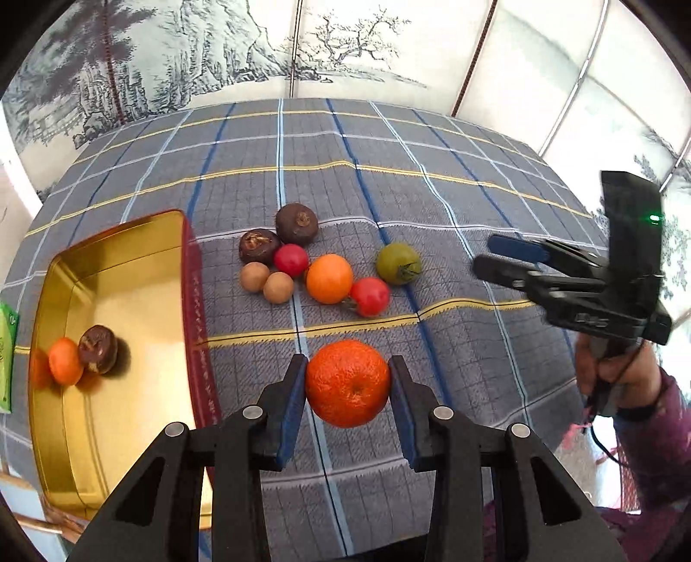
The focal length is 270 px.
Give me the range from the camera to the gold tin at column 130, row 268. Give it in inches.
About 7.9 in
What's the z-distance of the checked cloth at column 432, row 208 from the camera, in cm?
About 30.9 cm
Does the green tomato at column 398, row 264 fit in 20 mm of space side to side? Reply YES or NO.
NO
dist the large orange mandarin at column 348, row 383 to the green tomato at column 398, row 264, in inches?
About 5.4 in
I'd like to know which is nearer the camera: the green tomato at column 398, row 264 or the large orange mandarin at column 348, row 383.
The large orange mandarin
